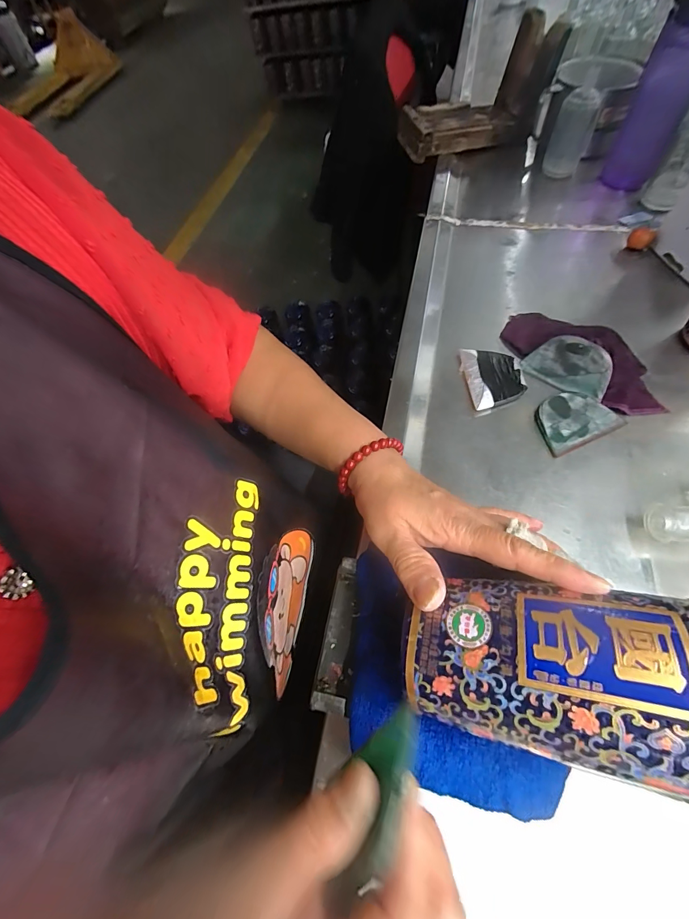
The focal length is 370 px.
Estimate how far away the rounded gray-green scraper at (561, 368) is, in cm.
39.8
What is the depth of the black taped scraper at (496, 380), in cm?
41.5
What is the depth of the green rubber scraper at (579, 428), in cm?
37.7
